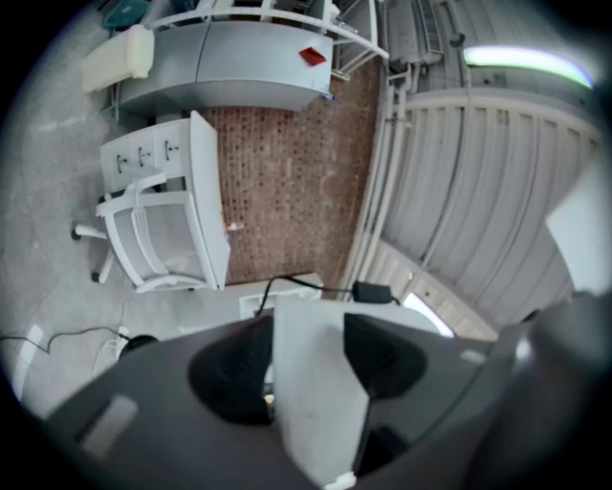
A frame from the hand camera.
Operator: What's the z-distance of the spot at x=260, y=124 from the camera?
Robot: About 1.114 meters.
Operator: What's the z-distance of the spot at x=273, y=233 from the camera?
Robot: About 1.747 meters.
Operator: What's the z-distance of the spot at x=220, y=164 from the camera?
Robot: About 1.170 meters.
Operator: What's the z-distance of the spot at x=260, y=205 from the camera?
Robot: About 1.519 meters.
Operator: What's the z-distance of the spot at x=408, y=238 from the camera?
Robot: About 1.686 meters.
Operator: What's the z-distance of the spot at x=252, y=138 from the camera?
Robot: About 1.156 meters.
